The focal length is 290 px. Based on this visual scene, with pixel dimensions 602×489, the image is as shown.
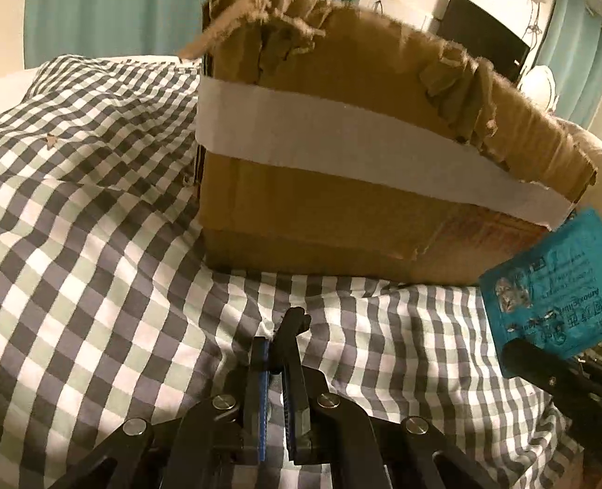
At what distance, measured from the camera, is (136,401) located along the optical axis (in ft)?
0.256

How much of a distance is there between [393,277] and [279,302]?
7.1 cm

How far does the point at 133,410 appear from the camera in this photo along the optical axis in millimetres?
75

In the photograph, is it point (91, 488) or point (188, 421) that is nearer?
point (91, 488)

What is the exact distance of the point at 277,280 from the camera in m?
0.152

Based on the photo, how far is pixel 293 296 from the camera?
149 mm

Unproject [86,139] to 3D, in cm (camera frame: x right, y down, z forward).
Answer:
(-15.2, -8.2, 15.7)

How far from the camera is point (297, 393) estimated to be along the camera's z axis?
7.6 centimetres

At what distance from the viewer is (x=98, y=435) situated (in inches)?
2.52

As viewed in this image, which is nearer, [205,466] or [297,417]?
[205,466]

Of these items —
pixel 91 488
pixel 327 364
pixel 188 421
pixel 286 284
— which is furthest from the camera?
pixel 286 284

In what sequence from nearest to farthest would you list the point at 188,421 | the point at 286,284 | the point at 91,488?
the point at 91,488
the point at 188,421
the point at 286,284

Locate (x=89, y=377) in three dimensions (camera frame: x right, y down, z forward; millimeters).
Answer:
(-72, 45, 71)

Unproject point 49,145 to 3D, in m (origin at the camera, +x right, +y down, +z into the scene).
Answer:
(-0.164, -0.073, 0.129)

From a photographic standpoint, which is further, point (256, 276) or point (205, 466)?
point (256, 276)

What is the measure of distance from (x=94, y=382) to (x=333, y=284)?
0.125 metres

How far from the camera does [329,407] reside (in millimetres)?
68

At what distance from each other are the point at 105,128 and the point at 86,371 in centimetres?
19.5

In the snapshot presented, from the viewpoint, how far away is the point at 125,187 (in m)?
0.158

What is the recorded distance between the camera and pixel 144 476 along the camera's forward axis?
0.042m

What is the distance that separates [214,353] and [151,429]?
59mm

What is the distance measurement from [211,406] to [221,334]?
0.186 ft

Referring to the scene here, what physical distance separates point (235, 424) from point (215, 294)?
8.0 cm
